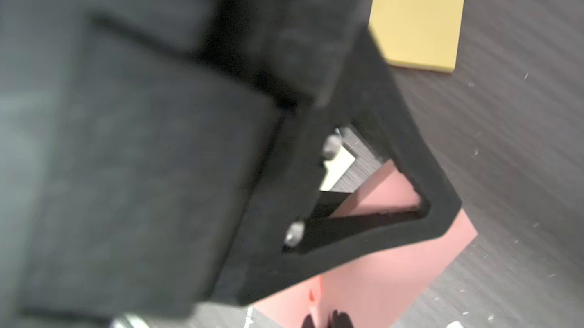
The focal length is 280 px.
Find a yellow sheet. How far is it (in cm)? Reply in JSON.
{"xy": [418, 1], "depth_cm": 23.3}
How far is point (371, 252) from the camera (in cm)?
8.4
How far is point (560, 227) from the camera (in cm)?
21.0
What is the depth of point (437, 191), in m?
0.09
